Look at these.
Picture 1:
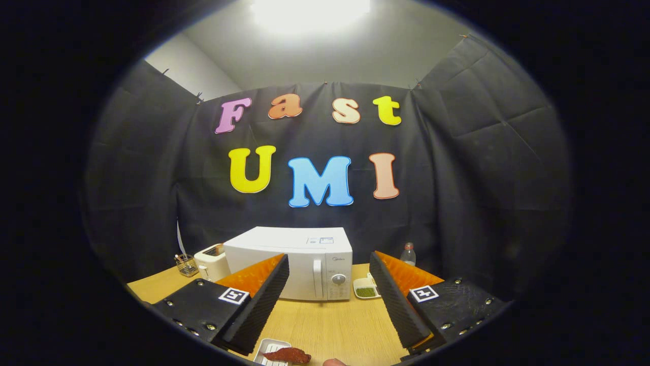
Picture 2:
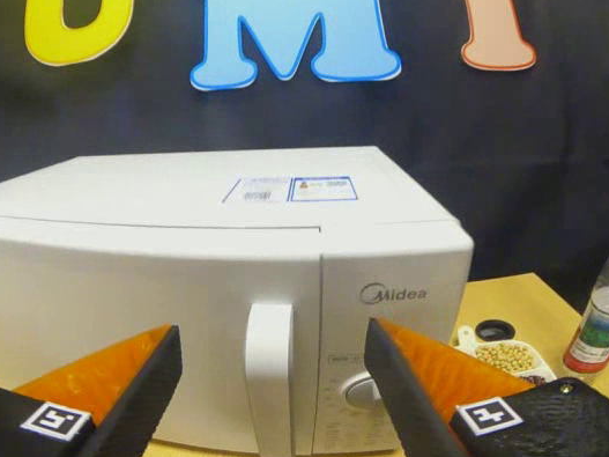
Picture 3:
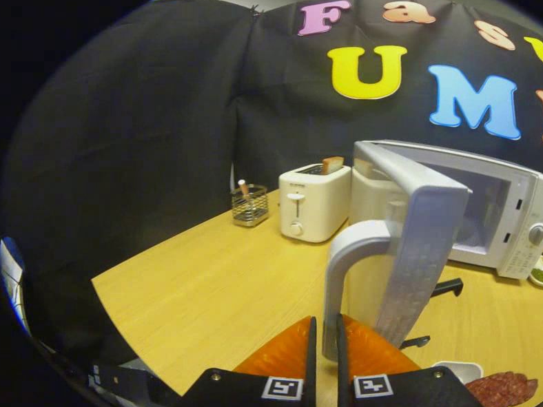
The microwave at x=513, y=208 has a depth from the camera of 8 inches.
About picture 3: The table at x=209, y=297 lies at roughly 13 inches from the camera.
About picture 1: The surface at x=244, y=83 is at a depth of 61 inches.
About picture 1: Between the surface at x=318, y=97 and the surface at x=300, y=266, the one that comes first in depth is the surface at x=300, y=266.
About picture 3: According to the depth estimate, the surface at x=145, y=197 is 30 inches from the camera.
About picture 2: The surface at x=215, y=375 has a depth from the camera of 7 inches.
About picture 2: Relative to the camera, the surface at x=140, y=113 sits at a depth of 23 inches.
